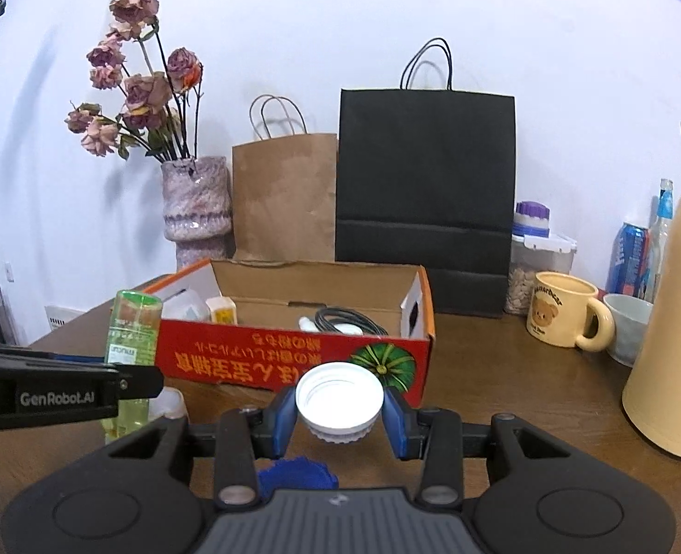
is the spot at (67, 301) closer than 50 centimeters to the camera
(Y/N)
N.

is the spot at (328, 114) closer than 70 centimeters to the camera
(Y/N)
Y.

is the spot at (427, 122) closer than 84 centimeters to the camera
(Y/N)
Y.

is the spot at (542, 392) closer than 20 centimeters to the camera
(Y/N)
N.

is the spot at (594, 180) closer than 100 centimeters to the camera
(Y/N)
Y.

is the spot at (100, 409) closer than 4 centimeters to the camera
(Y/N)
N.

